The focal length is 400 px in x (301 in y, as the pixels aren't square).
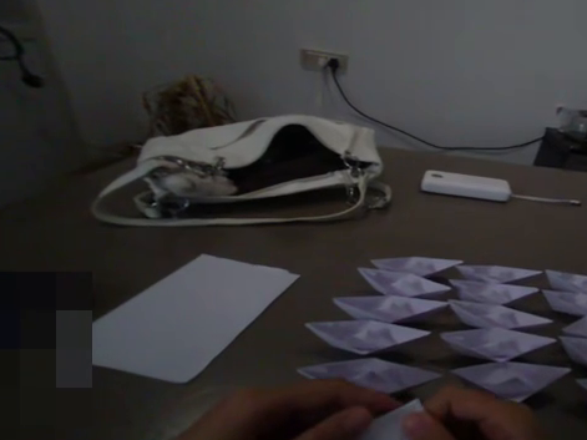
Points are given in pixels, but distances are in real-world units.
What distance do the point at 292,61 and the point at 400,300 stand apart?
1.300 meters

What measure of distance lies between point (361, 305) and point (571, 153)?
1094 millimetres

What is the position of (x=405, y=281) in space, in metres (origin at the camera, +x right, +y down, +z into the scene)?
(0.103, 0.080, 0.379)

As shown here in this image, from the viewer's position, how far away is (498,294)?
13.68 inches

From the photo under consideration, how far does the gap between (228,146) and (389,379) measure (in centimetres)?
46.5

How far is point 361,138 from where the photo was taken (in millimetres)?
614

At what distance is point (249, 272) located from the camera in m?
0.434

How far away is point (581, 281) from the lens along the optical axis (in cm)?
34.7

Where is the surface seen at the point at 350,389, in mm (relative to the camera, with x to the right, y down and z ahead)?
(30, 119, 222)

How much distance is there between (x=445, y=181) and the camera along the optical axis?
0.611 m

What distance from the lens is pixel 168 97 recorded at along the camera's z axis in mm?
1424

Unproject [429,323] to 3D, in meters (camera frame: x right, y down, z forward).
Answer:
(0.114, 0.123, 0.340)

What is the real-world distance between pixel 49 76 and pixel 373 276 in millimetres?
1286

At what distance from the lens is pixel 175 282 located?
0.421m

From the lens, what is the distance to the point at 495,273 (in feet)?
1.233

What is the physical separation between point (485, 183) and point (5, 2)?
124.1 cm

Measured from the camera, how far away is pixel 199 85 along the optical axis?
1370mm
